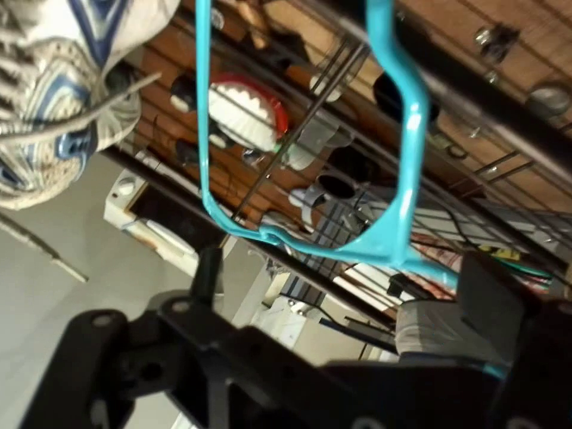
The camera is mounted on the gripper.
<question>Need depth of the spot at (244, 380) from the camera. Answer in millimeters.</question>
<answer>about 84 millimeters</answer>
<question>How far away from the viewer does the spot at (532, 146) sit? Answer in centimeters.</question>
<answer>about 19.2 centimeters</answer>
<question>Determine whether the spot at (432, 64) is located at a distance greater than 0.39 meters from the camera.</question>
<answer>no</answer>
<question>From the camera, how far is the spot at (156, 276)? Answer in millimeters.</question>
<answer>about 2261 millimeters</answer>
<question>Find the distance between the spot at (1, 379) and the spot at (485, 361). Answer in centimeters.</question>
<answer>about 220.0 centimeters</answer>
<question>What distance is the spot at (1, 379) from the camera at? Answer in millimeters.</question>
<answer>about 1854 millimeters</answer>
